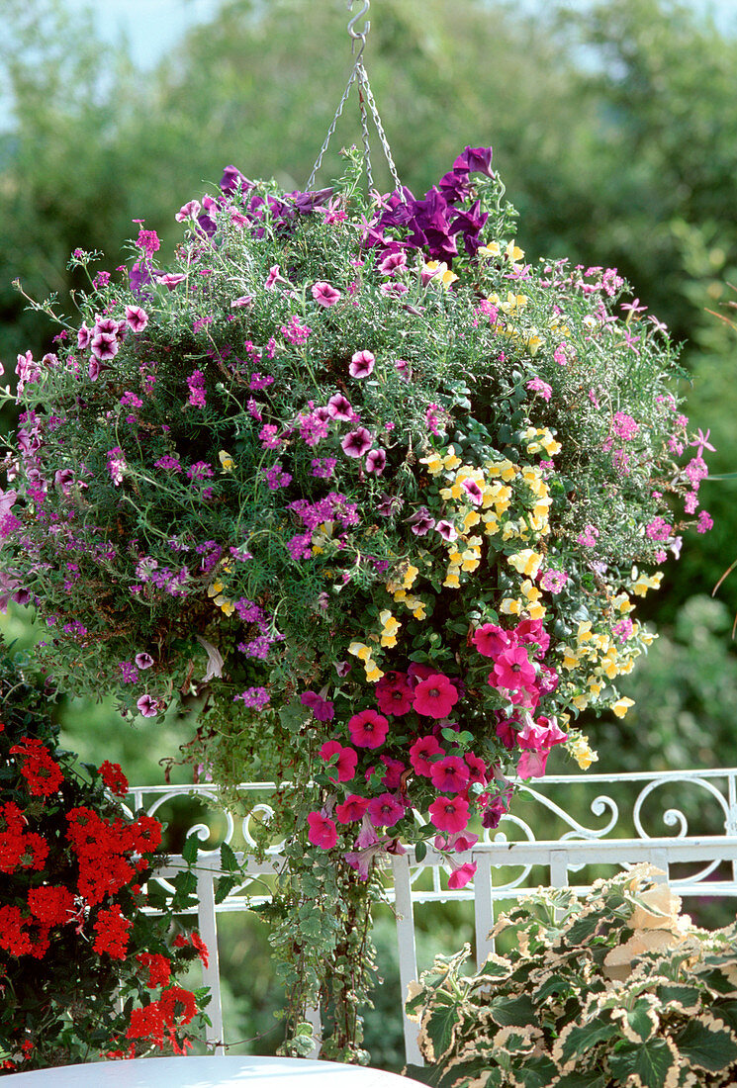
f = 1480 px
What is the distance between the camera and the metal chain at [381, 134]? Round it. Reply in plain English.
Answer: 2.1 m.
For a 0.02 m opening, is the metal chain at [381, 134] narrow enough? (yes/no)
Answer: Yes.
